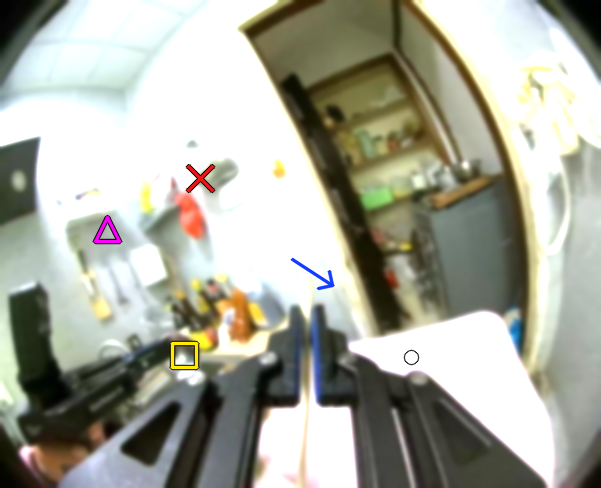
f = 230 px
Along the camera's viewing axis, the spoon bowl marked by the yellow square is eighteen centimetres out.
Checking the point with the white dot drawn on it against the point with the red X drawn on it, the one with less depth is the point with the white dot drawn on it.
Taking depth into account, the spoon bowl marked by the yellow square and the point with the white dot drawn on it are forty-one centimetres apart.
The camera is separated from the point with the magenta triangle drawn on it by seventy-three centimetres.
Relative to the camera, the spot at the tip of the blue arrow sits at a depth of seventy-eight centimetres.
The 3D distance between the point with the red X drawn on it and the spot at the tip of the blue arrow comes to fifty-nine centimetres.
